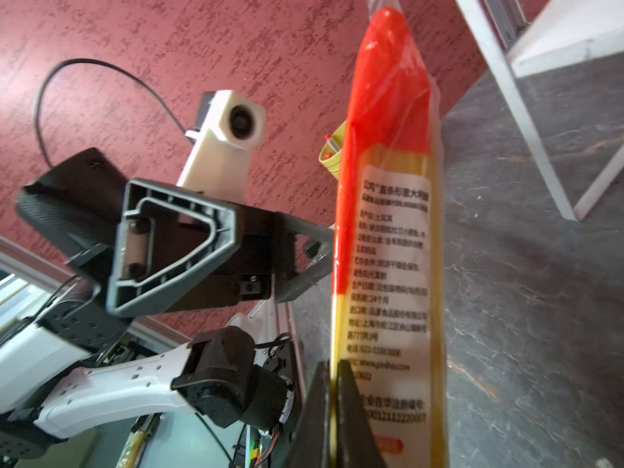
Which is at a greater distance from the camera, pixel (x=539, y=408) or pixel (x=353, y=193)? Tell me briefly.
Answer:
pixel (x=539, y=408)
Using depth, how far is pixel (x=488, y=440) from pixel (x=384, y=167)? Tell me briefly.
Answer:
About 8.9 in.
Depth ordering question: pixel (x=512, y=259) in front of pixel (x=384, y=167) relative to the camera? Reply YES or NO.
Answer:
NO
Find the difference in distance from the camera, pixel (x=62, y=332) versus pixel (x=488, y=440). Tell me briefly.
Answer:
1.9 in more distance.
Pixel (x=526, y=268) is how far from the camera? Tell me briefly.
Answer:
Estimated at 9.5 in.
